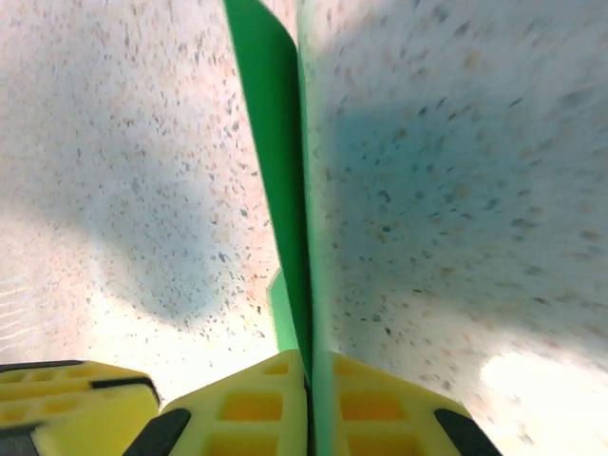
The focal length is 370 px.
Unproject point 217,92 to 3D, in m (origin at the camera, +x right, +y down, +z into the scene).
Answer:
(-0.037, -0.058, 0.153)

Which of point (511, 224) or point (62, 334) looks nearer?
point (511, 224)

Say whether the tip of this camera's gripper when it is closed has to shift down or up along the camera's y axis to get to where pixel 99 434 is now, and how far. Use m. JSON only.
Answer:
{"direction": "down", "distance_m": 0.029}

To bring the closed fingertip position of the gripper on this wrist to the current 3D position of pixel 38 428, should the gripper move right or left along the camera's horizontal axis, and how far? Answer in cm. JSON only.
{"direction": "left", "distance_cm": 7.7}

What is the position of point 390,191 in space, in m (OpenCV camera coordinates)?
(0.027, -0.013, 0.117)

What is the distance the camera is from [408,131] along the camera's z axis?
110 millimetres

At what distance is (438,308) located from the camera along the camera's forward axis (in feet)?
0.38

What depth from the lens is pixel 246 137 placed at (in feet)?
0.49

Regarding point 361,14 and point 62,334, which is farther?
point 62,334

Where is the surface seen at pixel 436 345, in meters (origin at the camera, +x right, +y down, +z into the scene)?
(0.042, 0.036, 0.118)

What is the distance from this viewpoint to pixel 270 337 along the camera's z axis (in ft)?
0.53

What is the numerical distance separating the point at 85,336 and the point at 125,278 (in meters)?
0.10

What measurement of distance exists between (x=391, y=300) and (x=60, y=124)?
0.790ft

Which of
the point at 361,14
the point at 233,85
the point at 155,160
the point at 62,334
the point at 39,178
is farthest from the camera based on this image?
the point at 62,334

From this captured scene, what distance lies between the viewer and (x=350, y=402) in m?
0.07

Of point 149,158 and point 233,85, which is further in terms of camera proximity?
point 149,158

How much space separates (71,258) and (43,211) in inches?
1.96

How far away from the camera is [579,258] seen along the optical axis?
9.1 centimetres

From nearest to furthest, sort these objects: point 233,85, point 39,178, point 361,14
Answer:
point 361,14 < point 233,85 < point 39,178

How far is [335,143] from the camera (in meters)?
0.12

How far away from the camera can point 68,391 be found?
0.13m

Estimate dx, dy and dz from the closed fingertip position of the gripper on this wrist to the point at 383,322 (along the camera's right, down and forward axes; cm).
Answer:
(2.5, -0.4, 3.4)

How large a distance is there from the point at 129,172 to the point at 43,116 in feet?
0.36

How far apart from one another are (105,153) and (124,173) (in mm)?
22

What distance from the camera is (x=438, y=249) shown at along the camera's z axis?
112 mm

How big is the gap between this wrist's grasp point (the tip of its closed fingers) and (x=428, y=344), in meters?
0.05

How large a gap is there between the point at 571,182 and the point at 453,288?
0.04m
